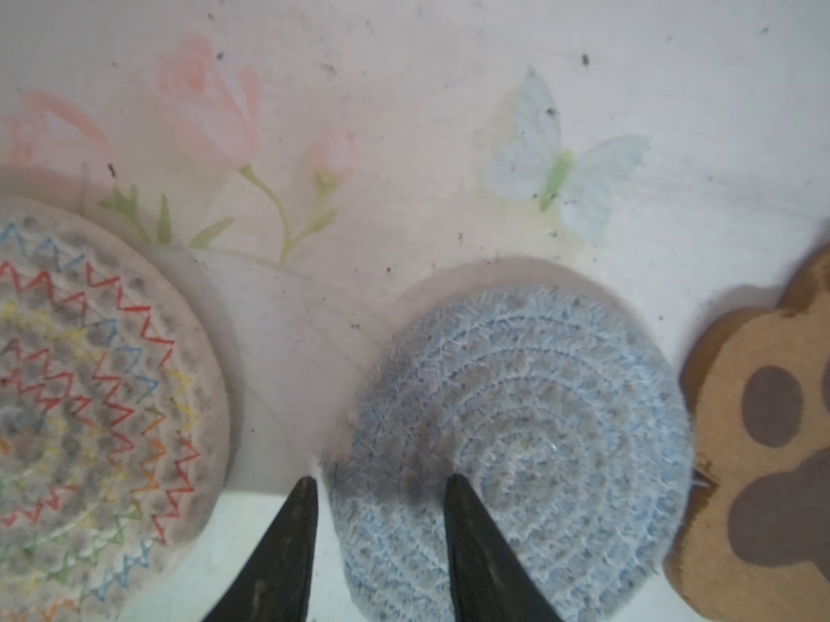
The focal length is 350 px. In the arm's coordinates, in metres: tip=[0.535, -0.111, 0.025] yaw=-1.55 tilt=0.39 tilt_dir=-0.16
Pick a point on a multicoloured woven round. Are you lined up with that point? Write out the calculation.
Multicoloured woven round: pixel (525, 394)
Spot straight below the gripper: (379, 491)
Gap right in the image: about 0.041 m
Gap up in the image: about 0.025 m
Image right, in the arm's axes = (cos(yaw), sin(yaw)) = (cos(-1.55), sin(-1.55)) = (0.021, -1.000)
Image up, in the arm's axes = (-sin(yaw), cos(yaw)) = (1.000, 0.021)
Move = gap right * image right + gap up * image up = 0.041 * (0.021, -1.000) + 0.025 * (1.000, 0.021) = (0.026, -0.040) m
New position = tip + move = (0.535, -0.111) + (0.026, -0.040) = (0.561, -0.151) m
Length of the move = sqrt(0.026^2 + (-0.040)^2) = 0.048 m
Lined up (within 0.02 m)? 0.048 >= 0.02, so no
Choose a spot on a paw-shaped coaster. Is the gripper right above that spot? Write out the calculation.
Paw-shaped coaster: pixel (785, 547)
Spot straight below the gripper: (379, 491)
Gap right in the image: about 0.127 m
Gap up in the image: about -0.024 m
Image right, in the arm's axes = (cos(yaw), sin(yaw)) = (cos(-1.55), sin(-1.55)) = (0.021, -1.000)
Image up, in the arm's axes = (-sin(yaw), cos(yaw)) = (1.000, 0.021)
Move = gap right * image right + gap up * image up = 0.127 * (0.021, -1.000) + (-0.024) * (1.000, 0.021) = (-0.021, -0.128) m
New position = tip + move = (0.535, -0.111) + (-0.021, -0.128) = (0.514, -0.239) m
Length of the move = sqrt((-0.021)^2 + (-0.128)^2) = 0.130 m
Lined up (within 0.02 m)? 0.130 >= 0.02, so no
